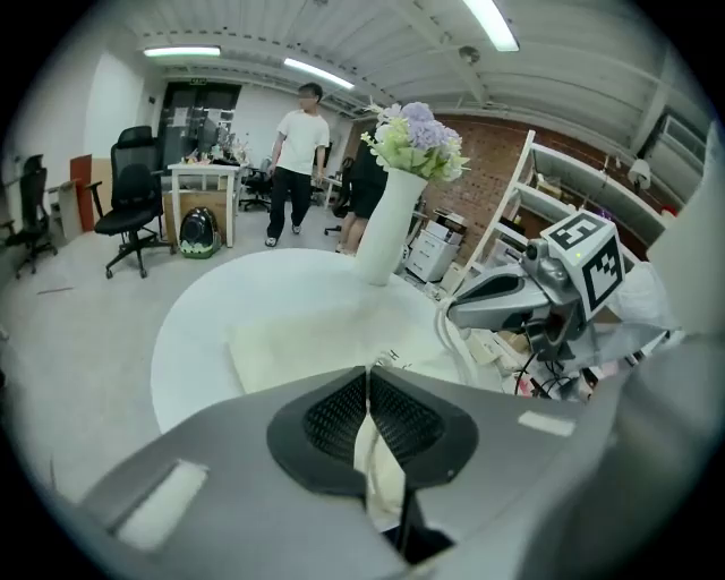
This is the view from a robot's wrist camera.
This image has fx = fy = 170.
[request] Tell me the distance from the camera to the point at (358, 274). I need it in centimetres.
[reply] 37.3 cm
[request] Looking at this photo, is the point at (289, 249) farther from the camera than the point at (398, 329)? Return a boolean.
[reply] true
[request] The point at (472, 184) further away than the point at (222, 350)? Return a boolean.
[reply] true
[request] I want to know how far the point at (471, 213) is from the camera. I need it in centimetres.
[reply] 194.8 cm
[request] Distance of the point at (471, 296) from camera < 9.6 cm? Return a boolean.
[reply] false
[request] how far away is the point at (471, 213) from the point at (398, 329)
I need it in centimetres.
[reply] 237.0 cm
